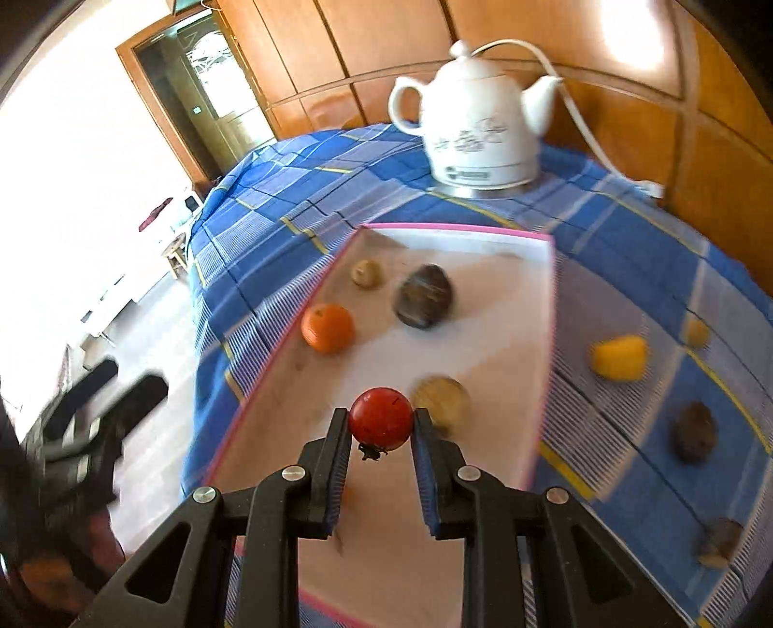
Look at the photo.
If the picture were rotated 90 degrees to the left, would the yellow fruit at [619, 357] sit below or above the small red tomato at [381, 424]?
above

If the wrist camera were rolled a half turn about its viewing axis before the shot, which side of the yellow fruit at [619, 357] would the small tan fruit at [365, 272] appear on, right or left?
right

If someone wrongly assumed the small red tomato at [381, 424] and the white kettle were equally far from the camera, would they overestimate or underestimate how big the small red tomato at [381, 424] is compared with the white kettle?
overestimate

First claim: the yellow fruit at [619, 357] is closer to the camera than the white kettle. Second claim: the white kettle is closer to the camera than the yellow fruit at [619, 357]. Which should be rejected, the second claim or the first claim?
the second claim

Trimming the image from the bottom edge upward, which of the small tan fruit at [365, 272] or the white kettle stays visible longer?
the white kettle

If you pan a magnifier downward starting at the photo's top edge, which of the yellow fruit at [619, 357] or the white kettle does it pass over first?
the white kettle

